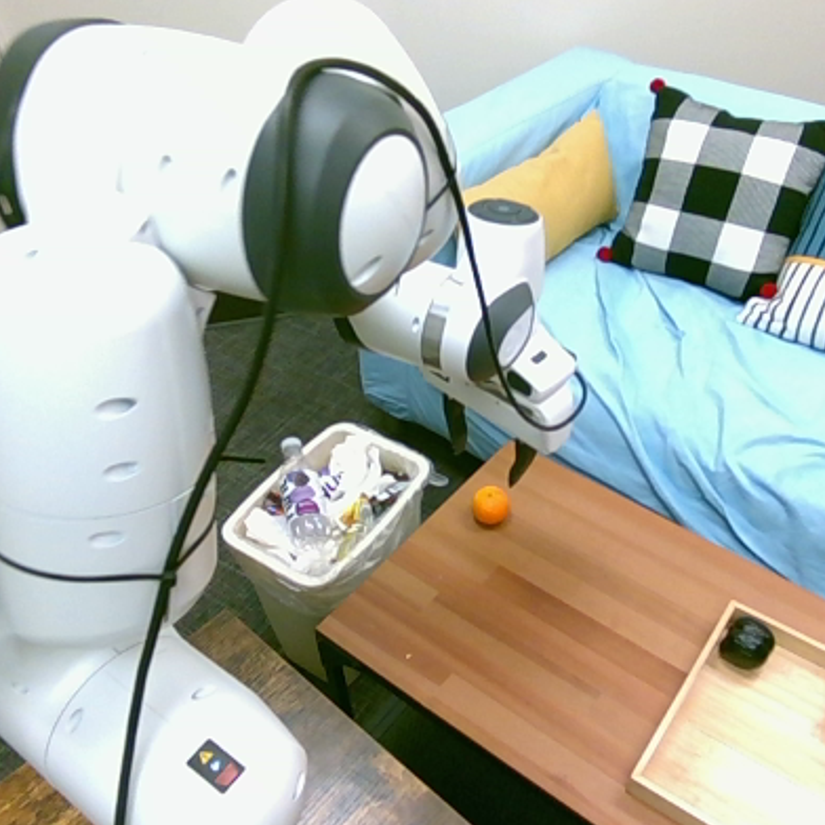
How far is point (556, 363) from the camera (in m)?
0.897
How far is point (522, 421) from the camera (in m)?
0.941
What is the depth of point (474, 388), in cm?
97.3
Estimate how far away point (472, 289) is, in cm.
77.6
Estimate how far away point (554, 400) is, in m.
0.903
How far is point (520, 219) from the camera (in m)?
0.805
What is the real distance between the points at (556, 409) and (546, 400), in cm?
1.8
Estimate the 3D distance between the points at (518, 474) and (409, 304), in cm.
31.1
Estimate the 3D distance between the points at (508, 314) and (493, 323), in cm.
1.9
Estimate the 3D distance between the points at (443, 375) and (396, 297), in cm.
22.4
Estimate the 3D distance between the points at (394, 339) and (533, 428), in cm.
21.0
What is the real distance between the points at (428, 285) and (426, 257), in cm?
19.2
